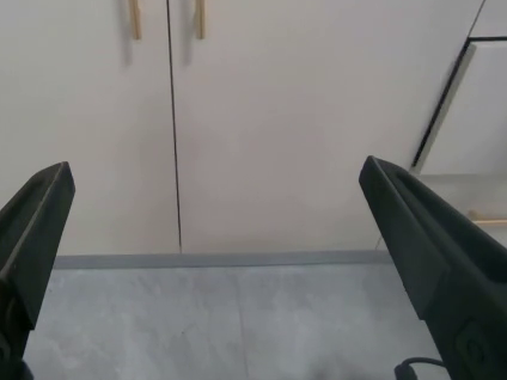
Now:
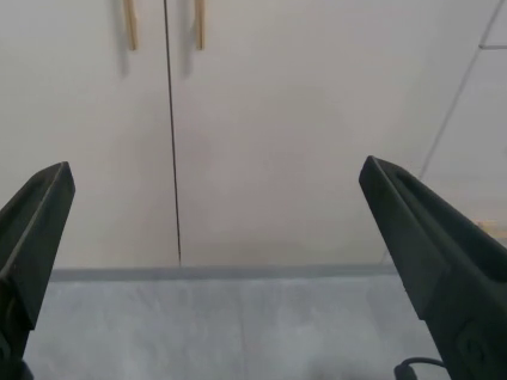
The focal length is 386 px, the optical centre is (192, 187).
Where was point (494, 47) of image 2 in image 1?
[486, 38]
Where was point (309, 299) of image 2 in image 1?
[307, 288]
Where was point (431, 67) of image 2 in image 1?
[424, 58]
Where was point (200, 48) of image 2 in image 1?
[201, 37]
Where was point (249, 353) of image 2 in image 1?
[247, 339]
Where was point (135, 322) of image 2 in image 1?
[137, 308]
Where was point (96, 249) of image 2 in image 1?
[99, 236]
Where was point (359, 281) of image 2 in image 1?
[356, 271]
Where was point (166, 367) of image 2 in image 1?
[167, 352]
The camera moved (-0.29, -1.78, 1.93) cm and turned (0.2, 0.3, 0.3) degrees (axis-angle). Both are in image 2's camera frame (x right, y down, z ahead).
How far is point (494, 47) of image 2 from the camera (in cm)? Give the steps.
Match in image 1: (486, 38)
Lens distortion: too large to triangulate
Depth ≈ 51.0 cm
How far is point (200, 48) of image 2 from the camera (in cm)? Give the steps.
Match in image 1: (201, 37)
Lens distortion: small
Corrected for the turn = (201, 37) rotated by (-0.2, -0.3, -0.3) degrees = (198, 39)
Parallax in y = 39 − 48 = -9 px, too small to triangulate
Depth ≈ 48.3 cm
